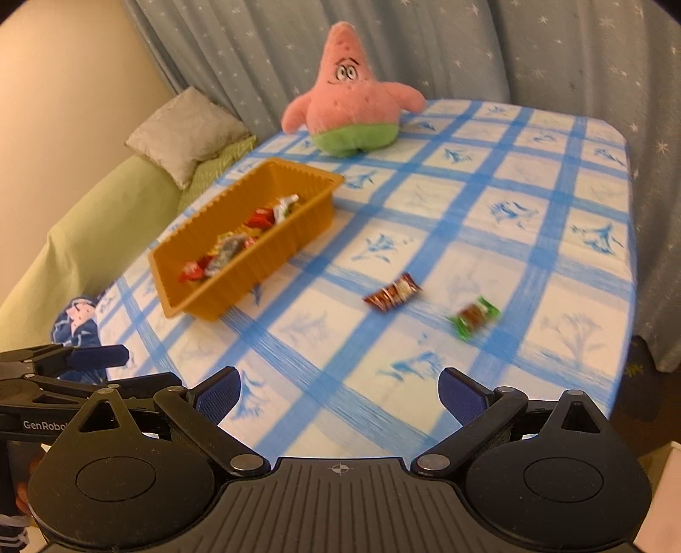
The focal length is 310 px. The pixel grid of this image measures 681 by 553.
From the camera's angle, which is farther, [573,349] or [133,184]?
[133,184]

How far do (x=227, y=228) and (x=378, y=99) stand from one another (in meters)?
0.33

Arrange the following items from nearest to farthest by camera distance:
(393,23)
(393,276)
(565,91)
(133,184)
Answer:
(393,276)
(565,91)
(393,23)
(133,184)

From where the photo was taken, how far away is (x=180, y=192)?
1260 millimetres

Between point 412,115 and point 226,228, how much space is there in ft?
1.49

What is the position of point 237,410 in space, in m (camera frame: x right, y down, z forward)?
(-0.101, 0.114, 0.289)

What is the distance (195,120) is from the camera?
1153 millimetres

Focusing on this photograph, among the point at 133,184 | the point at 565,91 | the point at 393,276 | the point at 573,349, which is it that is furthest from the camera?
the point at 133,184

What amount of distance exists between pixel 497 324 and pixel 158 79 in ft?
6.21

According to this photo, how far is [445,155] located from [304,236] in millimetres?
259

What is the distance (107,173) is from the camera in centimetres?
119.8

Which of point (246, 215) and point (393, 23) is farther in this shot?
point (393, 23)

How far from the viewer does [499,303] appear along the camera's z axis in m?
0.27

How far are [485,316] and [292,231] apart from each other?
24.1 centimetres

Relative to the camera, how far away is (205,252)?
49.3 cm

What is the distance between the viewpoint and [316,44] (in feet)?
2.34

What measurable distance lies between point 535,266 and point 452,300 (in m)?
0.10

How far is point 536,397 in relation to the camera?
0.658 feet

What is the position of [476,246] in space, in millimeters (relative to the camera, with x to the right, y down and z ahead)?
(146, -52, 316)

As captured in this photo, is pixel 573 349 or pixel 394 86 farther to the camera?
pixel 394 86

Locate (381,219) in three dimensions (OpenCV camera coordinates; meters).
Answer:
(0.054, -0.095, 0.397)

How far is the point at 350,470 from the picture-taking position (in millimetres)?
56

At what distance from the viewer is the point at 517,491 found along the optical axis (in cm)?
4.4
